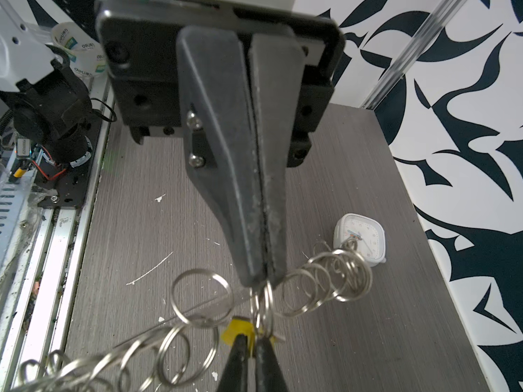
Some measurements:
> Checking alignment with the white clock: does the arm go left or right?
Right.
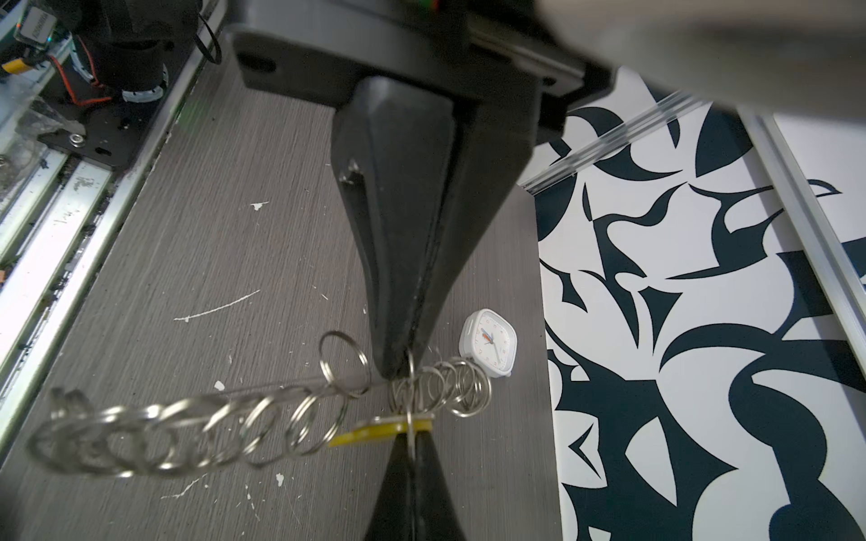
> Checking alignment with the white clock: does the arm go left or right?
Right.
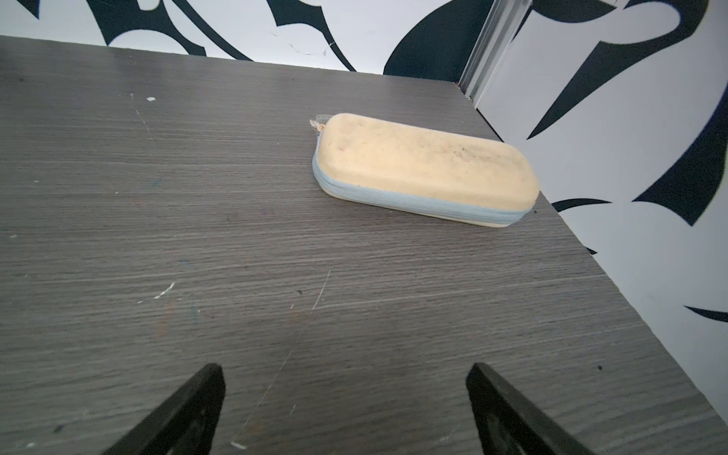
> Checking alignment with the beige pencil case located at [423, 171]: does the arm go left or right?
Right.
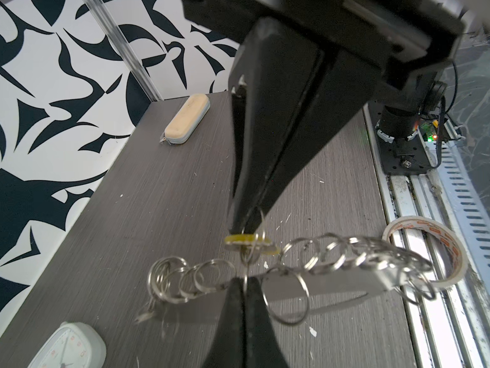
> Checking alignment with the white clock: does the arm go left or right?
Left.
